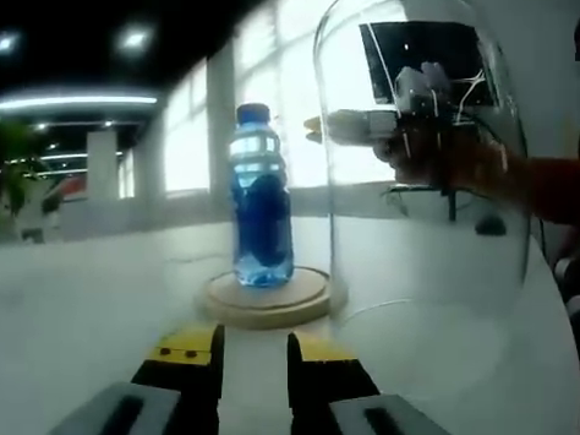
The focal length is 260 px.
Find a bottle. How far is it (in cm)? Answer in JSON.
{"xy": [263, 264], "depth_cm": 27.8}
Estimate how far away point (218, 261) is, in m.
0.49
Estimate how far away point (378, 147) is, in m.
0.28
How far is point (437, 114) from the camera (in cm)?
24.3
